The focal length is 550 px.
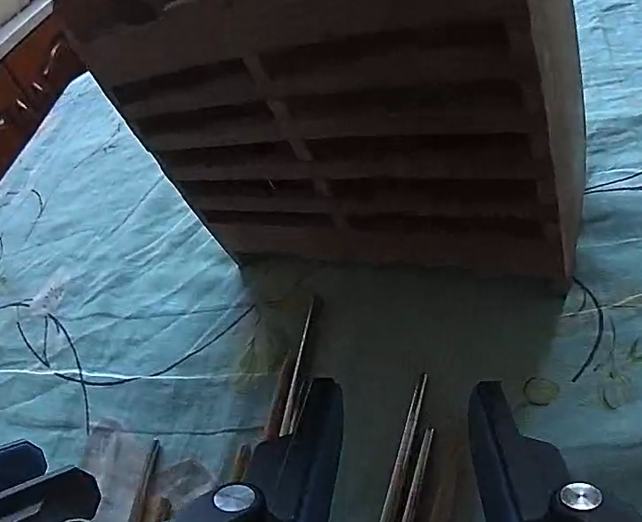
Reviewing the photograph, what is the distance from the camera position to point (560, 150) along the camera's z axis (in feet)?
0.41

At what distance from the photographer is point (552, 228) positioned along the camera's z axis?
135 millimetres

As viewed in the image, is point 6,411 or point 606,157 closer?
point 606,157

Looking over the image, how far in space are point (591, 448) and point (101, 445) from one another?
17.4cm

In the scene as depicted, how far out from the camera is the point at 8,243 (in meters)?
0.35

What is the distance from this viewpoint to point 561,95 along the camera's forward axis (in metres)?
0.12

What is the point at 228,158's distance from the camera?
0.561ft

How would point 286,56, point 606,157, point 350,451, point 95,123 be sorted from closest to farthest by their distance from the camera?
1. point 286,56
2. point 350,451
3. point 606,157
4. point 95,123

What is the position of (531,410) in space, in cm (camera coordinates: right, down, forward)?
(5.6, 4.1, 13.5)

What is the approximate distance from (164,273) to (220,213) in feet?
0.21

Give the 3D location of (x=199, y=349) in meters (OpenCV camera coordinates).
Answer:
(-0.048, 0.034, 0.206)

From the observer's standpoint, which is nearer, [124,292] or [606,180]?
[606,180]

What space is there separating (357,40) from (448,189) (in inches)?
1.94

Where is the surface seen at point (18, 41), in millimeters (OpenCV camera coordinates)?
(-694, -477, 1011)

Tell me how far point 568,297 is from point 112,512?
0.17 metres

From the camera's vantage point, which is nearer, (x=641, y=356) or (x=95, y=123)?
(x=641, y=356)

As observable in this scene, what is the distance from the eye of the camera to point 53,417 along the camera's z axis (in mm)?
215

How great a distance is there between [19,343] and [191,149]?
0.562 feet

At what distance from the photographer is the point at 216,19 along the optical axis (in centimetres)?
12.4

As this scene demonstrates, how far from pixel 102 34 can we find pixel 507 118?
118 millimetres

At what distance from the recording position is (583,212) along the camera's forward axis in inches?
6.63

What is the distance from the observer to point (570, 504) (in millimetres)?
72

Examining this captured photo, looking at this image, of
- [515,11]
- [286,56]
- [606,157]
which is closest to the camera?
[515,11]
